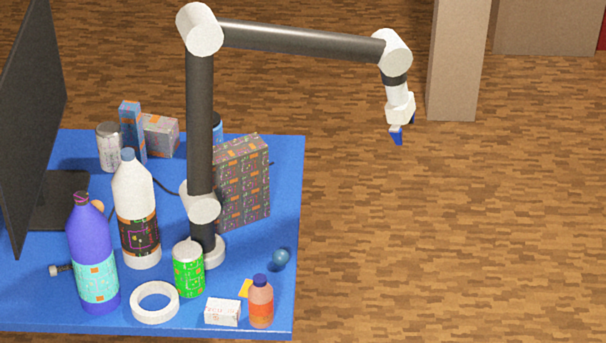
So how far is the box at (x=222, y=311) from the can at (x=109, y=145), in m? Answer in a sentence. The box at (x=222, y=311) and the can at (x=109, y=145) sit about 0.59 m from each other.
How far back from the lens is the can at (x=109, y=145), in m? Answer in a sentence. The can at (x=109, y=145) is at a depth of 2.44 m.
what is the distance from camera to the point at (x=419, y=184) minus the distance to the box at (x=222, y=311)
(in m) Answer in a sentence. Behind the box at (x=222, y=311), at a greater camera distance, sits the point at (x=419, y=184), by 1.41 m.
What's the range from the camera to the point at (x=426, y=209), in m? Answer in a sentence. Seen from the camera, the point at (x=426, y=209) lies at a depth of 3.41 m.
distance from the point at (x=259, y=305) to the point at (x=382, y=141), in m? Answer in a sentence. Measured in 3D, the distance from the point at (x=259, y=305) to the point at (x=382, y=141) is 1.73 m.
